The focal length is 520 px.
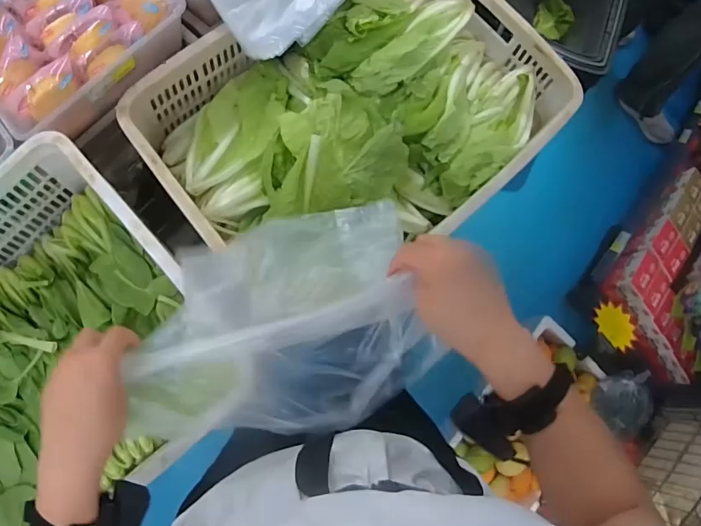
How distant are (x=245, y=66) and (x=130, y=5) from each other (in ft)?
0.727

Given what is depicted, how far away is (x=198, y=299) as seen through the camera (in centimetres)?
50.5

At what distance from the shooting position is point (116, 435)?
1.218 feet

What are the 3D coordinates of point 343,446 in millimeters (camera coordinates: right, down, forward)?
(-1, 178, 487)

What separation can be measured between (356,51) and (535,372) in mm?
547

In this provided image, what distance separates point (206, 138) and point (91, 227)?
221mm

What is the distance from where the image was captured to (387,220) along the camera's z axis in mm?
554

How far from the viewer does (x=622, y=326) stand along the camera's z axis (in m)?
1.265

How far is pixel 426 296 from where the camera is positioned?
432 millimetres

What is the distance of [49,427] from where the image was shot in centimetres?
34.1

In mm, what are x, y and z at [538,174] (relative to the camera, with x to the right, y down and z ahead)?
(627, -277, 1610)

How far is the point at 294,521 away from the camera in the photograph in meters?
0.317

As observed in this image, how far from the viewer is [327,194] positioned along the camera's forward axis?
74.4cm

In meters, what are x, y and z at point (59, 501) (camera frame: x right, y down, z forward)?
(-0.210, 0.187, 0.319)

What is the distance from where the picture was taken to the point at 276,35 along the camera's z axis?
686 mm
